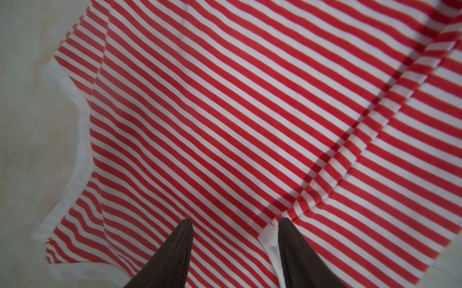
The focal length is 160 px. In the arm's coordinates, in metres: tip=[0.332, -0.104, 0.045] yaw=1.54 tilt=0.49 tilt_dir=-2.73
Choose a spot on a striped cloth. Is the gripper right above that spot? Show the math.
Striped cloth: pixel (265, 111)
Going straight down, the gripper lands at: (242, 206)
Error right in the image ≈ 0.018 m
Error up in the image ≈ 0.070 m
Image right, in the arm's axes = (cos(yaw), sin(yaw)) = (cos(1.54), sin(1.54)) = (0.031, 1.000)
Image up, in the arm's axes = (-sin(yaw), cos(yaw)) = (-1.000, 0.031)
Move = error right × image right + error up × image up = 0.018 × (0.031, 1.000) + 0.070 × (-1.000, 0.031) = (-0.069, 0.020) m
New position = tip + move = (0.332, -0.104) + (-0.069, 0.020) = (0.263, -0.084) m
Distance to move = √((-0.069)² + 0.020²) = 0.072 m
Lined up (within 0.02 m)? 0.072 ≥ 0.02, so no
